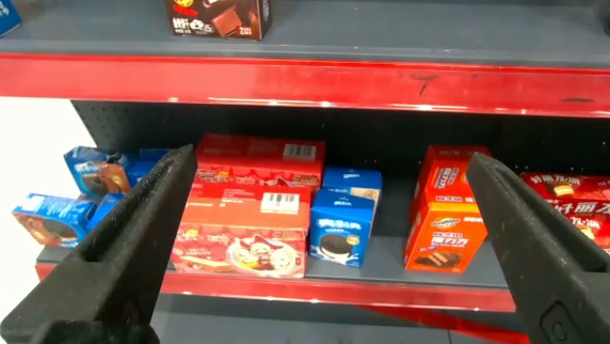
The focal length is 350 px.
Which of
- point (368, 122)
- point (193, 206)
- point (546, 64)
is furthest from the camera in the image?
point (368, 122)

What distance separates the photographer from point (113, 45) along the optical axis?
325 millimetres

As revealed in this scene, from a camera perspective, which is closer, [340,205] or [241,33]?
[241,33]

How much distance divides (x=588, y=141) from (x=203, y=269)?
0.798 meters

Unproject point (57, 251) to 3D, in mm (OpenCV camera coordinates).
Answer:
(-478, 153, 659)

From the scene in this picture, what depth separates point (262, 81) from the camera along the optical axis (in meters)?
0.317

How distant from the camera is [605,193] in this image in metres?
0.560

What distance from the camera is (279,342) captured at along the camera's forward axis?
94.7cm

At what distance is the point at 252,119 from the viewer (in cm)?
72.5

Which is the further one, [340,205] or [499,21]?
[340,205]

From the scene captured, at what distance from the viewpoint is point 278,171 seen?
59.6 centimetres

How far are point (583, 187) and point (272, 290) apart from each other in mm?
562

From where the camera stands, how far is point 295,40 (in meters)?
0.334

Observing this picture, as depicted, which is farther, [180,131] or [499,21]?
[180,131]

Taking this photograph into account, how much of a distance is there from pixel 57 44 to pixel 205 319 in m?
0.854

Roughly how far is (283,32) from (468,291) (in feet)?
1.778

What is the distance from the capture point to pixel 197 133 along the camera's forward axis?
75.9 centimetres

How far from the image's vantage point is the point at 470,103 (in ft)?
1.032

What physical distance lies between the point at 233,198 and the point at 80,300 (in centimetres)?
48.7

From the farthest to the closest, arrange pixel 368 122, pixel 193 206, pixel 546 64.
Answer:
pixel 368 122, pixel 193 206, pixel 546 64

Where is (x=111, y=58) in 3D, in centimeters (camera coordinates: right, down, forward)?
(-17.6, -10.3, 31.6)

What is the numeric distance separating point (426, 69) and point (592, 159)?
2.173 ft

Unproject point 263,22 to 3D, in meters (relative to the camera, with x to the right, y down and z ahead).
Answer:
(-0.039, -0.141, 0.332)
